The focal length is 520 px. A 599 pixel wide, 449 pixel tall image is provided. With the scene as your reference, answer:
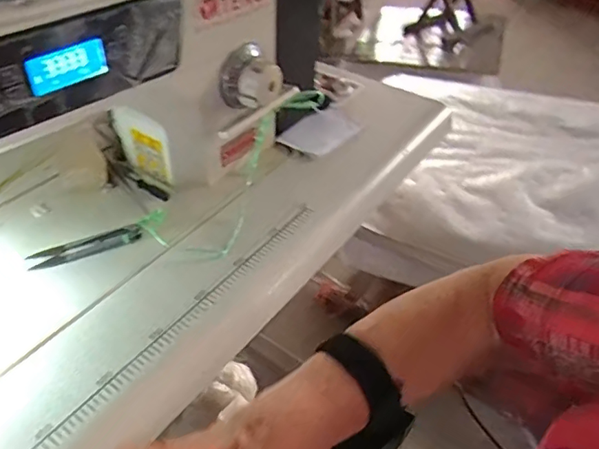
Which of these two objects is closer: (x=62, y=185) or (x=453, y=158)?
(x=62, y=185)

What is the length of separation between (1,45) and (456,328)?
34.7 cm

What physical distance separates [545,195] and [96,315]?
658mm

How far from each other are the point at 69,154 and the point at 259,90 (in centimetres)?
22.4

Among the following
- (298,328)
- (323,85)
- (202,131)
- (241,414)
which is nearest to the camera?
(241,414)

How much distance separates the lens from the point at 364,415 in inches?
12.62

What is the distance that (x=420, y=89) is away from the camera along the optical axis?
1.126 meters

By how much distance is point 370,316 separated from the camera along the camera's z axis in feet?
1.181

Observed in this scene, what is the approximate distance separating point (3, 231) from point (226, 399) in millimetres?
288

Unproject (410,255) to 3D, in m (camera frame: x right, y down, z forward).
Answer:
(0.165, 0.045, 0.771)

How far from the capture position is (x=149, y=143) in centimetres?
51.9

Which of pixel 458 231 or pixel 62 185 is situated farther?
pixel 458 231

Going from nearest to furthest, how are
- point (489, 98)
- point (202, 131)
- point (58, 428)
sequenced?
1. point (58, 428)
2. point (202, 131)
3. point (489, 98)

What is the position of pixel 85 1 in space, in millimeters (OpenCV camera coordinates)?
(-153, -160, 371)

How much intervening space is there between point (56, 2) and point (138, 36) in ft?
0.197

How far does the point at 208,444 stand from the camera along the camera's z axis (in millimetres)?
293

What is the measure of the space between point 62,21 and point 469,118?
0.763m

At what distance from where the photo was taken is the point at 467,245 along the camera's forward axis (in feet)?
2.467

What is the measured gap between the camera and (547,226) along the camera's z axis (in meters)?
0.733

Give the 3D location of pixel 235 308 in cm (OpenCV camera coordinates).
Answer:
(-5.6, 7.3, 45.3)

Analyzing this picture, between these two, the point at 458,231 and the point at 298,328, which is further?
the point at 298,328

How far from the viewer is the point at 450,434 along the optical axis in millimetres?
1019

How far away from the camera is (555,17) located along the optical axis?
1.381 meters
